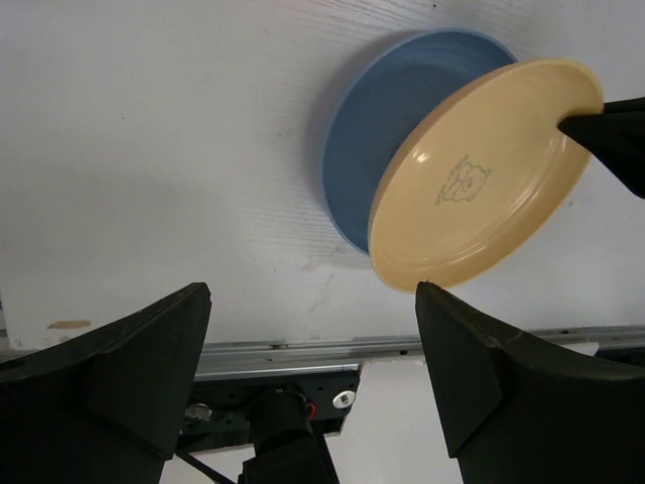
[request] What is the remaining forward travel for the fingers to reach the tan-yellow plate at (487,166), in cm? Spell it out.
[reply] Fifteen centimetres
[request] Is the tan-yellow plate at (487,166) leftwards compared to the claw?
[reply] No
